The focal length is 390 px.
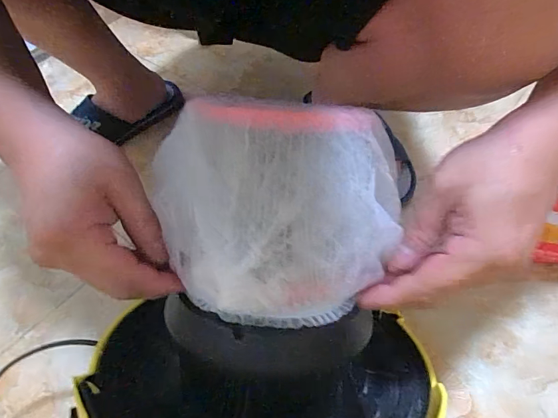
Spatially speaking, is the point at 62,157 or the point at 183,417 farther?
the point at 183,417

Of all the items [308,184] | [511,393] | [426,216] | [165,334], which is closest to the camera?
[308,184]

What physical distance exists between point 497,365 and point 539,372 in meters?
0.041

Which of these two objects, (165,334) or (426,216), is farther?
(165,334)

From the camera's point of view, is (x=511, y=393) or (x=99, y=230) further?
(x=511, y=393)

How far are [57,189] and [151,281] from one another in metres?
0.076

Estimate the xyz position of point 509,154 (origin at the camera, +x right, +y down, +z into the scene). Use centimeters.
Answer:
(12.8, -3.1, 21.5)

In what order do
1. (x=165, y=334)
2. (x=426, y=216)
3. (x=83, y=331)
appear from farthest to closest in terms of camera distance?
1. (x=83, y=331)
2. (x=165, y=334)
3. (x=426, y=216)

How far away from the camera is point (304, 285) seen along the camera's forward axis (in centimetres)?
22.5

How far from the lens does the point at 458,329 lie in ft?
1.410

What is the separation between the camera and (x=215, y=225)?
0.701ft

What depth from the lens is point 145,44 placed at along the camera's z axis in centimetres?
86.0

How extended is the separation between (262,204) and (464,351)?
33.0 cm

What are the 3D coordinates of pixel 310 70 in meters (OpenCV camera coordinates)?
(0.059, -0.257, 0.715)

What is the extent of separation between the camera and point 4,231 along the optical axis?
1.840 feet

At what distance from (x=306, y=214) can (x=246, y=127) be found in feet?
0.188

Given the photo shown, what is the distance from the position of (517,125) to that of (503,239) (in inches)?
2.74

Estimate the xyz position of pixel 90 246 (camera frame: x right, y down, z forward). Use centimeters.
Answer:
(-10.4, 2.1, 21.2)

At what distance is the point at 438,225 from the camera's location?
9.20 inches

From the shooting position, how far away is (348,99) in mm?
327

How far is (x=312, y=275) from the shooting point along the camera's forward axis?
0.223m

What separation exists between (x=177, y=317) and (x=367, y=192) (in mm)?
173

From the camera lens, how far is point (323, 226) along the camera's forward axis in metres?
0.214
